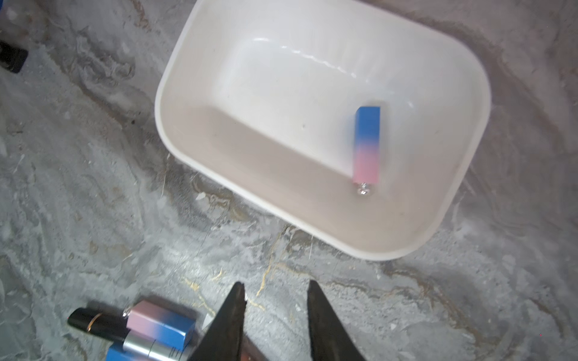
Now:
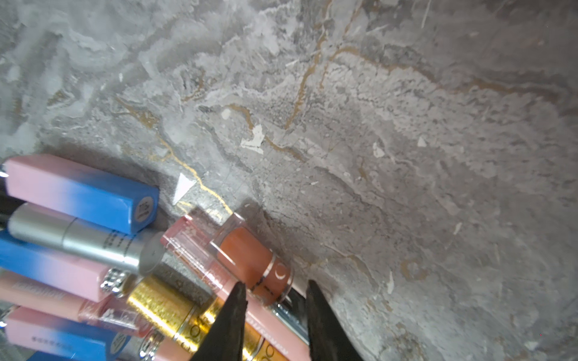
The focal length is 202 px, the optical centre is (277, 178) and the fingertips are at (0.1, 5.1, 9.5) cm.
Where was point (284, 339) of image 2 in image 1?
out of view
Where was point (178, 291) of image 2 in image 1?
out of view
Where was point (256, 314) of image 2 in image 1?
out of view
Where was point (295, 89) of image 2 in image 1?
[261, 278]
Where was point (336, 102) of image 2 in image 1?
[278, 285]
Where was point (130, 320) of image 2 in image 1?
out of view
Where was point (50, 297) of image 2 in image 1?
out of view
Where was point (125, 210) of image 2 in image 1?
[182, 337]
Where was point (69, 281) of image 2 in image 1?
out of view
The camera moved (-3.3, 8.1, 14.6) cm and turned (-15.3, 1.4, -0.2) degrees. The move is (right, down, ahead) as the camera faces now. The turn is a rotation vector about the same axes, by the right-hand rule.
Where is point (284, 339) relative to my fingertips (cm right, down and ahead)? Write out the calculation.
Match in image 1: out of view, so can't triangulate
Depth by eye ≈ 10.7 cm
Right of the camera ≈ 0.4 cm
Down from the camera ≈ 8.0 cm
From the fingertips = (right, down, depth) - fingertips = (0.4, 8.0, 10.7) - (0.1, 5.1, 9.5) = (0.3, 2.9, 1.2) cm
Would closing now pinch that exact spot? no
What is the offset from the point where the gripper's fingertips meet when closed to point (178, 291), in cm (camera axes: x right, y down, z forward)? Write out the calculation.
Match in image 1: out of view, so can't triangulate
Depth by eye ≈ 12.9 cm
Right of the camera ≈ -6.3 cm
Down from the camera ≈ 6.8 cm
From the fingertips = (right, down, depth) - fingertips = (-6.3, 6.8, 12.9) - (0.1, 5.1, 9.5) = (-6.4, 1.7, 3.4) cm
Would closing now pinch that exact spot? no
